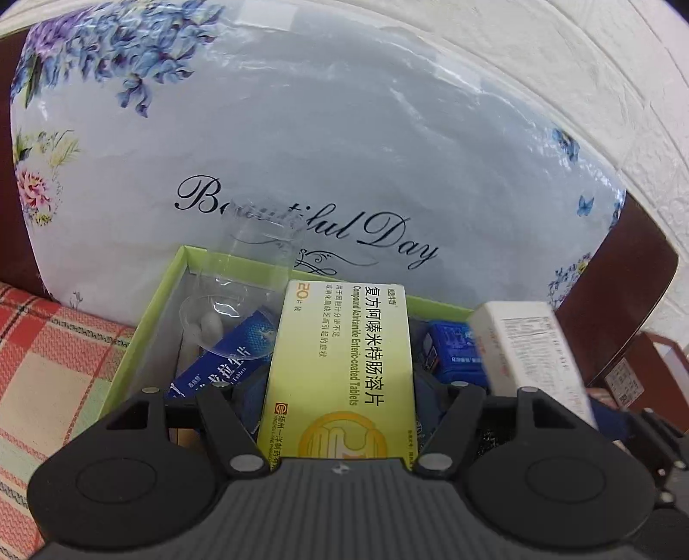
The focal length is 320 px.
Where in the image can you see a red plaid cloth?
(48,358)

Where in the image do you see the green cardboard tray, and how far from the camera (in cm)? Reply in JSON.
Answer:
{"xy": [147, 319], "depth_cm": 15.0}

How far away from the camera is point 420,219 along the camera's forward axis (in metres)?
0.195

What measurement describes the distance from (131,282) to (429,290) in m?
0.232

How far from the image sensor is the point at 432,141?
162mm

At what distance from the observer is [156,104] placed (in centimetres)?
13.5

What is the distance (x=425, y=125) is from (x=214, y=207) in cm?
13.3

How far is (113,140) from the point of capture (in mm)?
143

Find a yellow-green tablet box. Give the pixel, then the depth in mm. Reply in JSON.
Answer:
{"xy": [340, 366], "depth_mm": 138}

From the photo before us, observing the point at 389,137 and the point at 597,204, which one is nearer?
the point at 389,137

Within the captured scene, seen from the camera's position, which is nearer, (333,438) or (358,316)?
(333,438)

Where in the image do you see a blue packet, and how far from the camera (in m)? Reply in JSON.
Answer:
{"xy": [452, 349], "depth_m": 0.217}

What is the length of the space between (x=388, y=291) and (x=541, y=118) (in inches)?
5.96

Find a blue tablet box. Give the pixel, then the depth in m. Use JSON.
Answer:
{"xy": [224, 362], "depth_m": 0.164}

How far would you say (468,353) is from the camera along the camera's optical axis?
218 mm

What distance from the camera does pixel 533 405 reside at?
0.081 m

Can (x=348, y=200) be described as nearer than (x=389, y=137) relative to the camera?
No

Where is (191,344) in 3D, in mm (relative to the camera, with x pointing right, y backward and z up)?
(-113, -225, -41)

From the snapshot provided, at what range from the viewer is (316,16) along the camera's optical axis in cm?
11.9

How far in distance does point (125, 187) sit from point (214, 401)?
161 millimetres

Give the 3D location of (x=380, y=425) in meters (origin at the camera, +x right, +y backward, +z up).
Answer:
(0.017, -0.120, -0.054)

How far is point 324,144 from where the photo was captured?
16.2 cm
